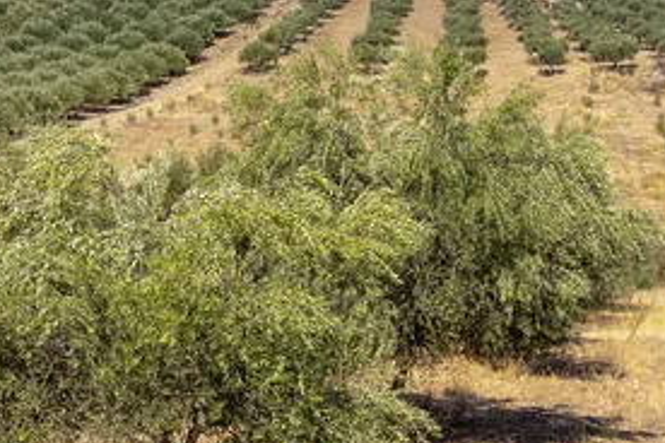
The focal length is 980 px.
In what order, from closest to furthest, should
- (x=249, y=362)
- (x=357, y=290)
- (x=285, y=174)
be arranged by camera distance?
(x=249, y=362)
(x=357, y=290)
(x=285, y=174)

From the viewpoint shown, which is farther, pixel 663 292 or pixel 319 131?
pixel 663 292

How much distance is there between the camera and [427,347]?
1744 centimetres

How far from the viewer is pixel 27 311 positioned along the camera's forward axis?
32.7 feet

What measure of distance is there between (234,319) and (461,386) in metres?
12.7

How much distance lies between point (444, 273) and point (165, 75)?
48.9 m

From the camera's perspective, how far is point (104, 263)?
10.3 meters

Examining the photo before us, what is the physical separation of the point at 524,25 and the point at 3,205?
69461 millimetres

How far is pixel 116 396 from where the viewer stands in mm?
10177

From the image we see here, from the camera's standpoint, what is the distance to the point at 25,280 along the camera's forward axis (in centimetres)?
982

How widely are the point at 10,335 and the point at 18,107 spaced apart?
4089cm

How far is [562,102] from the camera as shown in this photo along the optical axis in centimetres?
5755

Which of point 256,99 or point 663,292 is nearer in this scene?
point 256,99

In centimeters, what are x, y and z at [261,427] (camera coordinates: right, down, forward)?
(-74, 216, 1027)

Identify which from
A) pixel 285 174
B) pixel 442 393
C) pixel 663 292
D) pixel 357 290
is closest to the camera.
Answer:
pixel 357 290

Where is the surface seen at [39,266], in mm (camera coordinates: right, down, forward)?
(-2926, 451, 9986)

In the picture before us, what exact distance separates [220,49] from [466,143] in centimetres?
5342

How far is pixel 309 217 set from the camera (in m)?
11.2

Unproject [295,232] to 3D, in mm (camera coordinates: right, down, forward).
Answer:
(-395, 119, 10561)

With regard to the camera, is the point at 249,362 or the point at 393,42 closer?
the point at 249,362

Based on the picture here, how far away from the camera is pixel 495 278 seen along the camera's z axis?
16.7 meters

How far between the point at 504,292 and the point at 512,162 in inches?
101

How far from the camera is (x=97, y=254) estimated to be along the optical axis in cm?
1013
